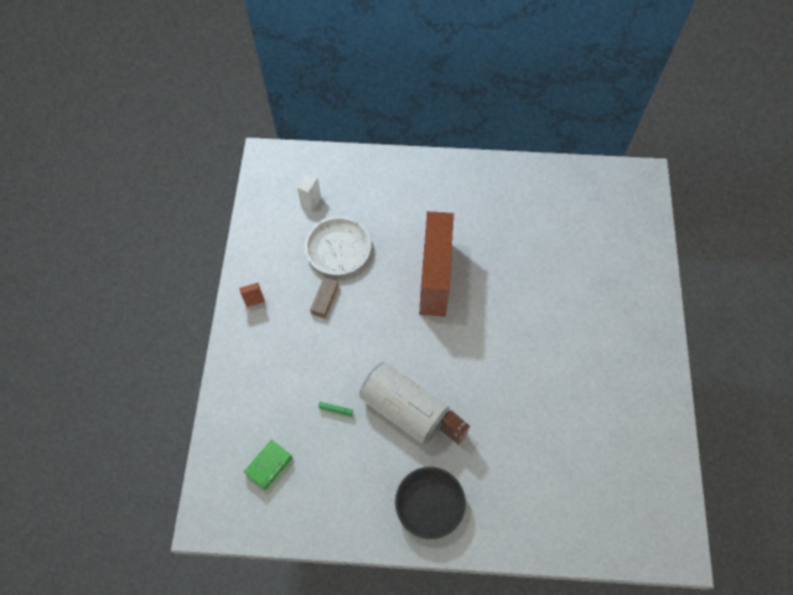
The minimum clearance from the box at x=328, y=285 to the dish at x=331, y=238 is 0.7 cm.
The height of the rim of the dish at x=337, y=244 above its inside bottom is 1.7 cm.
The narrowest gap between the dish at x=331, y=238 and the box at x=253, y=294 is 9.0 cm.
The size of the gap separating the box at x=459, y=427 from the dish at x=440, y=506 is 4.6 cm.
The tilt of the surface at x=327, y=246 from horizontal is 0°.
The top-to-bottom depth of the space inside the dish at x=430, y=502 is 1.9 cm.
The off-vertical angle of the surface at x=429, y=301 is 0°.
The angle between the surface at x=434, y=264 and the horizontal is 0°.
